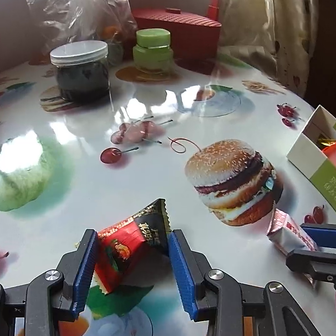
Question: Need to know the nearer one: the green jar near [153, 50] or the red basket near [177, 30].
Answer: green jar

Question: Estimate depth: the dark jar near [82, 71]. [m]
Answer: 0.206

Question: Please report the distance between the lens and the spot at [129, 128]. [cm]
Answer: 20.0

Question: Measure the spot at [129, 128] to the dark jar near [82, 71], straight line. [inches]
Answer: 3.6

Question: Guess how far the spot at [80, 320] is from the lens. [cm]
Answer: 8.9

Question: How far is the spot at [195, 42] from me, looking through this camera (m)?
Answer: 0.339

